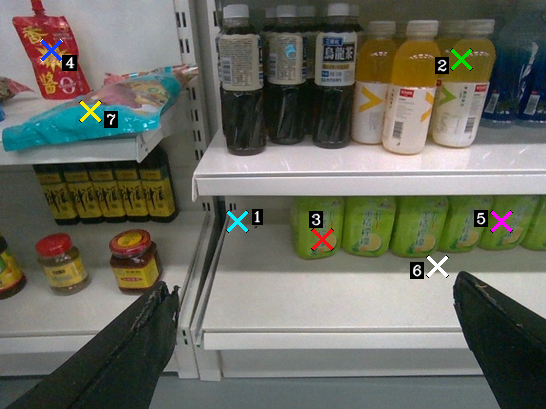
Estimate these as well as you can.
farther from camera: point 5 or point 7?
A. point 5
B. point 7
A. point 5
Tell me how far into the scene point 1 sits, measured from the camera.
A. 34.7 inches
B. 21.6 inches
A. 34.7 inches
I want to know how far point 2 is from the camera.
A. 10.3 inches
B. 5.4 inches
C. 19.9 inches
C. 19.9 inches
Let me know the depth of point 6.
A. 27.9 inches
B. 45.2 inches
A. 27.9 inches
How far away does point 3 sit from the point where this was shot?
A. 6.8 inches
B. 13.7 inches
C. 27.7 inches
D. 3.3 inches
C. 27.7 inches
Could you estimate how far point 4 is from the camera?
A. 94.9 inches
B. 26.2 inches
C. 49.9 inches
B. 26.2 inches
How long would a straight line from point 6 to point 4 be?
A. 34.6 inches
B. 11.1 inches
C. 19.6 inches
A. 34.6 inches
